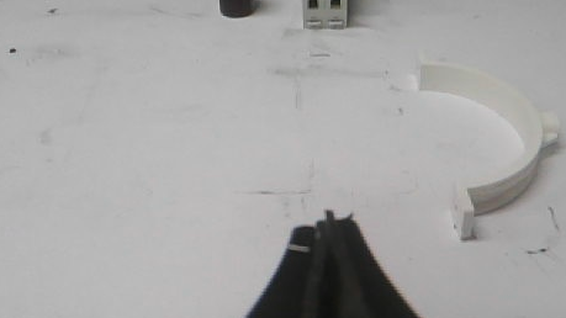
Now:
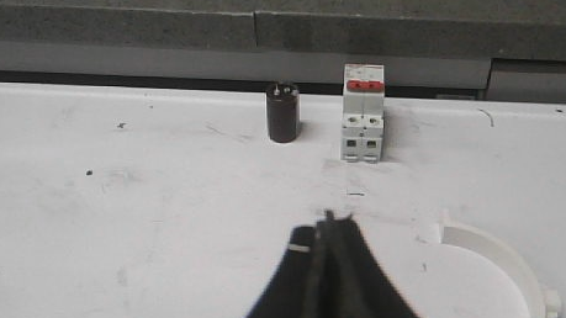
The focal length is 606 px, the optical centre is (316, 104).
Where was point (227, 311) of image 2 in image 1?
[172, 160]
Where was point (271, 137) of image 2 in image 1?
[224, 12]
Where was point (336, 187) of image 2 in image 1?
[298, 51]
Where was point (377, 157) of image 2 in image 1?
[344, 22]
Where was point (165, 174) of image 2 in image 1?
[102, 48]
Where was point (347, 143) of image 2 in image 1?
[308, 5]
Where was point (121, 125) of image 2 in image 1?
[52, 10]
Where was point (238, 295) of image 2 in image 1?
[185, 146]
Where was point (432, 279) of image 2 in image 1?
[410, 121]
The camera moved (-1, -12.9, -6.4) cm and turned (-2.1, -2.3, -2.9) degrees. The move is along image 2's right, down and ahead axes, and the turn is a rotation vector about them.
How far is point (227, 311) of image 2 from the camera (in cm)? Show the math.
In image 1: (172, 160)
Lens distortion: small
Corrected for the turn = (172, 160) rotated by (2.1, 2.3, 2.9) degrees = (196, 131)
Disparity in y = 131 - 311 = -180 px
Pixels from centre = 131 - 104 = 27 px
Depth = (focal length * move down - pixels from centre * move ahead) / disparity = (606 * (-12.9) - 27 * (-6.4)) / (-180) = (-7817.4 - (-172.8)) / (-180) = -7644.6 / (-180) = 42.5 cm
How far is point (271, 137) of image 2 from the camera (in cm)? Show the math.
In image 1: (224, 12)
Lens distortion: small
Corrected for the turn = (224, 12) rotated by (2.1, 2.3, 2.9) degrees = (254, -14)
Disparity in y = -14 - 137 = -151 px
Pixels from centre = -14 - 104 = -118 px
Depth = (focal length * move down - pixels from centre * move ahead) / disparity = (606 * (-12.9) - (-118) * (-6.4)) / (-151) = (-7817.4 - 755.2) / (-151) = -8572.6 / (-151) = 56.8 cm
